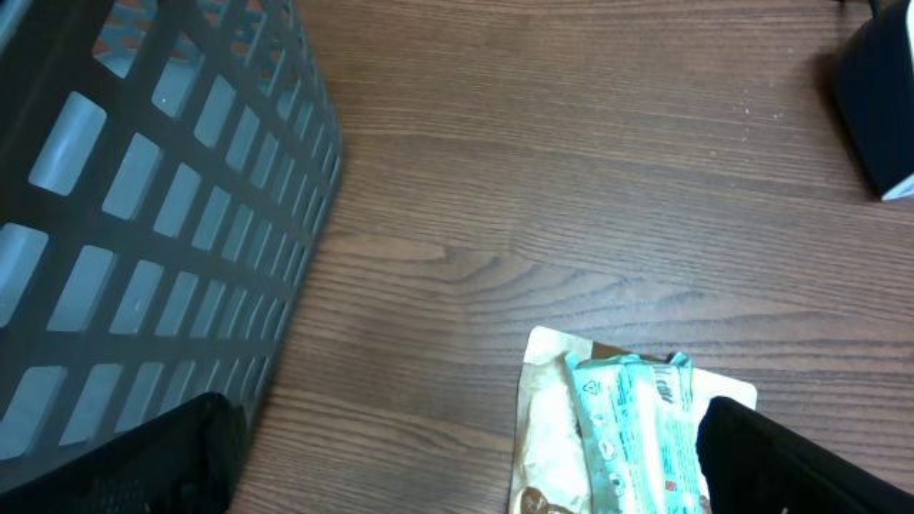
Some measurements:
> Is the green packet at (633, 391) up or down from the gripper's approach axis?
Down
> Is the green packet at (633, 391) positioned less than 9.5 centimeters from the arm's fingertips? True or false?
False
